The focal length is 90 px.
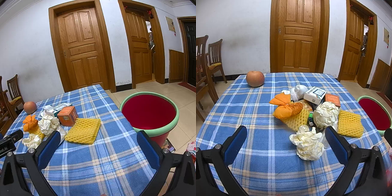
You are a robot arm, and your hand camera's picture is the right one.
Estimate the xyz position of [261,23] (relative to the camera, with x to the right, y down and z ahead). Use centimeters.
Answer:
(-49.8, -122.3, 106.7)

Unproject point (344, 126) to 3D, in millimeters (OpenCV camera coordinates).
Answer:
(131, 71, 205)

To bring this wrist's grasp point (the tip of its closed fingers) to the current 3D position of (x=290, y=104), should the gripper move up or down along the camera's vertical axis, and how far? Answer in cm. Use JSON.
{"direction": "up", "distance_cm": 2.3}

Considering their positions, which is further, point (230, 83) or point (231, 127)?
point (230, 83)

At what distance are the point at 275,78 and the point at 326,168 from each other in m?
0.400

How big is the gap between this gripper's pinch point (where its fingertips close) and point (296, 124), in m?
0.070

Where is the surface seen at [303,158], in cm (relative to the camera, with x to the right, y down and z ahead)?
(1.9, 10.3, 13.4)

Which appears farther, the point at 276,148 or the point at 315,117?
the point at 315,117

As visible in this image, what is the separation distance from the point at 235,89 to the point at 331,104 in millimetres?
359

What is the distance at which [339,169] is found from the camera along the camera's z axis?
0.125 meters

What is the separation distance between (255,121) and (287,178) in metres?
0.156

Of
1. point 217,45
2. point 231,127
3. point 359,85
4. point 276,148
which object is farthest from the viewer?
point 359,85

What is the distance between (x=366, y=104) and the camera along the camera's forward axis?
0.410m

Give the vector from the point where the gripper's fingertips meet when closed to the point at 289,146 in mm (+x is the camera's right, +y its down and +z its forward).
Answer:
(3, 61, 40)

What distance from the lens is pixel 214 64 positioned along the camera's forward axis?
1150 mm

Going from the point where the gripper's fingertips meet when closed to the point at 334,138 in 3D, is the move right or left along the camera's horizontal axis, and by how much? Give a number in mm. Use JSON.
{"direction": "right", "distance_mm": 53}

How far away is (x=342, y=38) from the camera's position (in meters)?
1.261

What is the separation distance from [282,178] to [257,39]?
1.682m

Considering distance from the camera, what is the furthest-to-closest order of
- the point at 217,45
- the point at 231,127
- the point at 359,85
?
the point at 359,85 → the point at 217,45 → the point at 231,127

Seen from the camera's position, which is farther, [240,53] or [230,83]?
[230,83]

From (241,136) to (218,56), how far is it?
1.920 metres

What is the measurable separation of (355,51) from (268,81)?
93.23 inches

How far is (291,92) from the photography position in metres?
0.278

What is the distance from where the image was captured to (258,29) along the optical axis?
3.718ft

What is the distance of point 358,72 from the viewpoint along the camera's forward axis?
6.830 feet

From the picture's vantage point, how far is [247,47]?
1.284 metres

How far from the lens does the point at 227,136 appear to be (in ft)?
0.531
